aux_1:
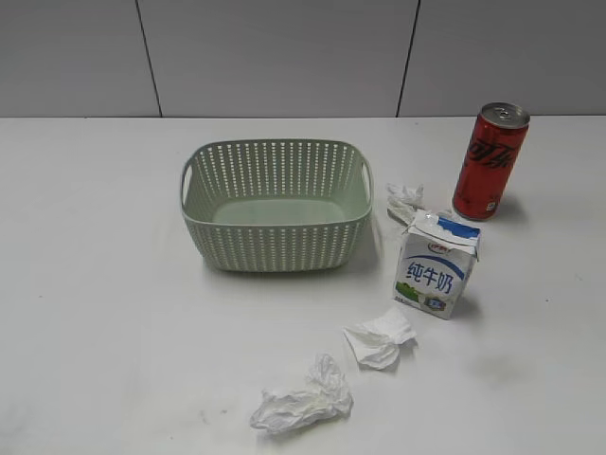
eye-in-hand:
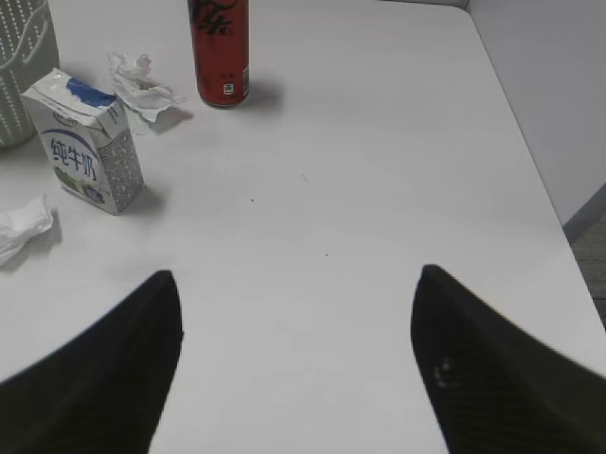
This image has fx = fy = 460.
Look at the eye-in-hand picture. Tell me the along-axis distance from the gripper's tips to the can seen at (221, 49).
around 36.4 centimeters
